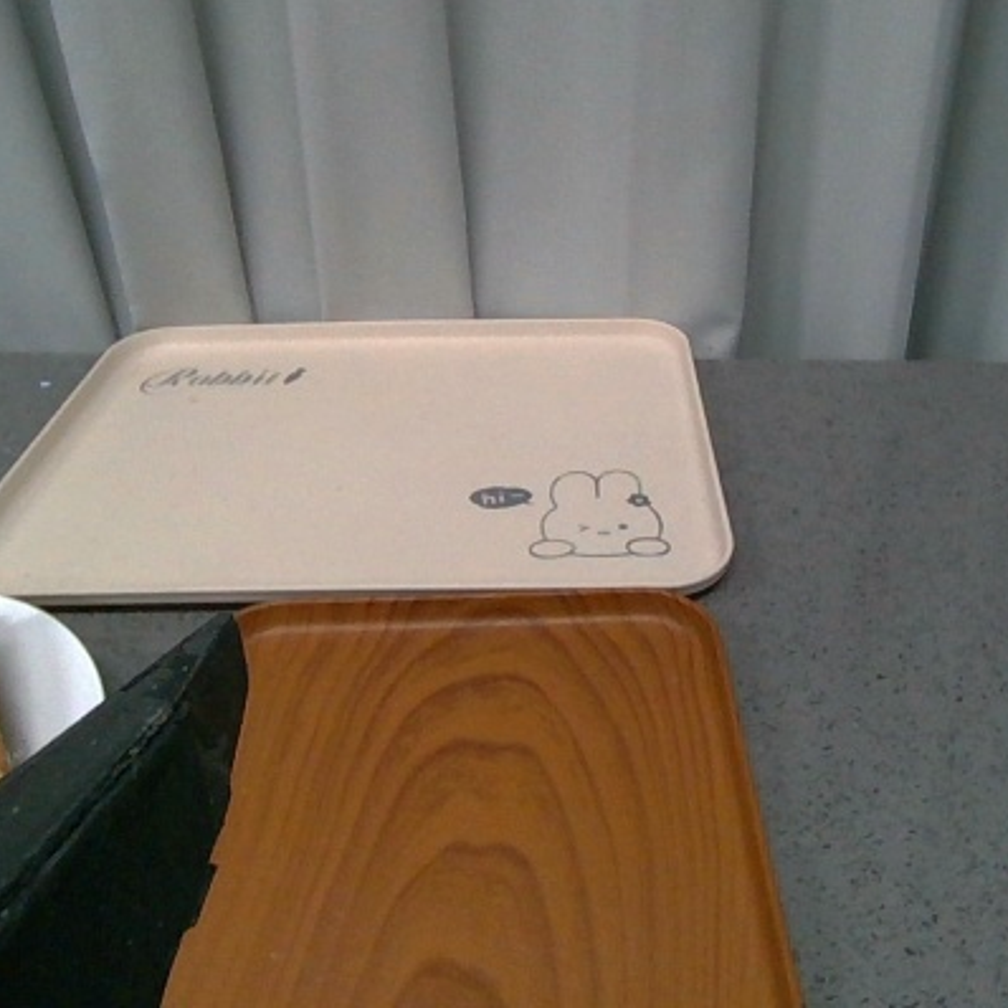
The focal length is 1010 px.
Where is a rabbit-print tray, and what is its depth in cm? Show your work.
Location: (355, 449)
Edge pixels: (14, 467), (713, 454)
Span in the image = sqrt((713 - 14)^2 + (467 - 454)^2) = 699 px
Real span: about 37.6 cm
Distance = focal length * real span / span in the image = 1010 * 37.6 / 699 = 54.3 cm
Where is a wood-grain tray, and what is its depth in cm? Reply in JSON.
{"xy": [482, 804], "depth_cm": 36.5}
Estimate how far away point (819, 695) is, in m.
0.410
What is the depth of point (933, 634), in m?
0.439
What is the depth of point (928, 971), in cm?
31.3
